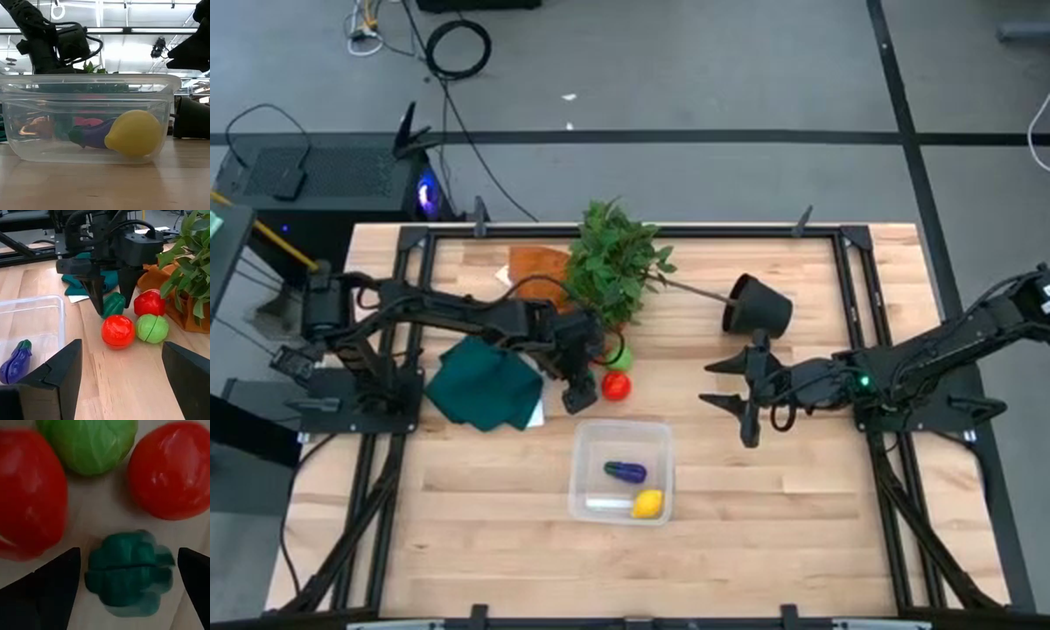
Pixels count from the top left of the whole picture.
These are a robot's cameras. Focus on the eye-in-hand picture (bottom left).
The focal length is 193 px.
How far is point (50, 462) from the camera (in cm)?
8.3
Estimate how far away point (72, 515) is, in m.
0.124
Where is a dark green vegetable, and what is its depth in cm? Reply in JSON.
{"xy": [129, 572], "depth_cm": 9.1}
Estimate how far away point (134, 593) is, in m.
0.090
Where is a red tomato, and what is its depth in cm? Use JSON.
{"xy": [178, 469], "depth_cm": 9.4}
